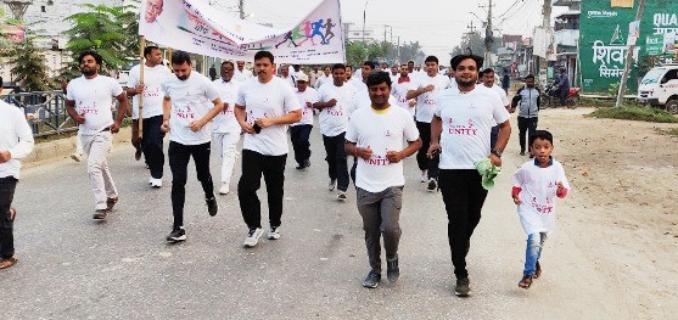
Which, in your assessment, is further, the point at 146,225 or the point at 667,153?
the point at 667,153

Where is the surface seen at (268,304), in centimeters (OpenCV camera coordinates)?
(-50, 102, 495)

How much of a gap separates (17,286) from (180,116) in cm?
218

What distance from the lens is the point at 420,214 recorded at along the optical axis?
26.5ft

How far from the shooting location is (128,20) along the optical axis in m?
15.8

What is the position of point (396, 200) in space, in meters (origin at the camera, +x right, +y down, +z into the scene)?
(0.43, 0.30, 5.24)

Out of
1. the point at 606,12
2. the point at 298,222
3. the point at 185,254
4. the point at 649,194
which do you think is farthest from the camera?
the point at 606,12

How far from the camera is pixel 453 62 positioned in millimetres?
6760

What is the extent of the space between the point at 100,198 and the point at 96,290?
2274 mm

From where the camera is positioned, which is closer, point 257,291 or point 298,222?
point 257,291

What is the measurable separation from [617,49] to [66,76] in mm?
38723

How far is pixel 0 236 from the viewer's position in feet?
18.5

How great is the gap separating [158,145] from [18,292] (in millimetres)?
4213

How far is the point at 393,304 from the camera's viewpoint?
16.5 feet

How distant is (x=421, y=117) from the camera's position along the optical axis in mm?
10208

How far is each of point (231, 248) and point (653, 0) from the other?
45.1 m

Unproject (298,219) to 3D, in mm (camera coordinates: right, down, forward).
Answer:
(-441, 654, 7713)

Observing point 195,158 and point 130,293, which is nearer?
point 130,293

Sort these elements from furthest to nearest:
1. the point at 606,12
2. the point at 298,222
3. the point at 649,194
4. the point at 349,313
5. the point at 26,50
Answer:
the point at 606,12 > the point at 26,50 > the point at 649,194 > the point at 298,222 > the point at 349,313

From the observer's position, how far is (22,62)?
13.8 metres

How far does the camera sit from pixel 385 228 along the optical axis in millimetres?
5287

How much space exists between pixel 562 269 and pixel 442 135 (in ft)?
5.97

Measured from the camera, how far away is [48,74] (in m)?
14.4
